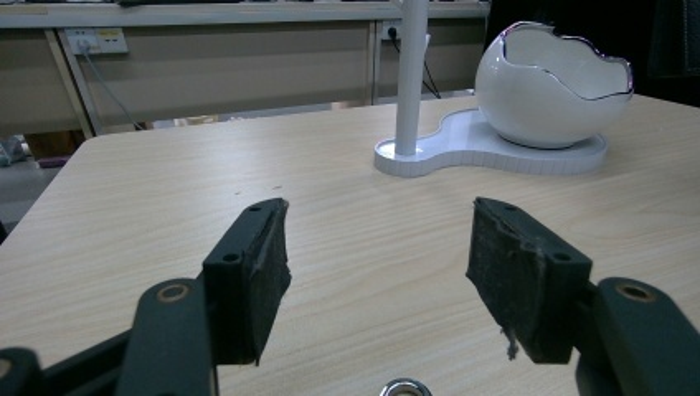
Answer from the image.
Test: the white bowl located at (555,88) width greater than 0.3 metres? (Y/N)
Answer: N.
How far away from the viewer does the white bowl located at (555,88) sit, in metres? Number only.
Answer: 0.296
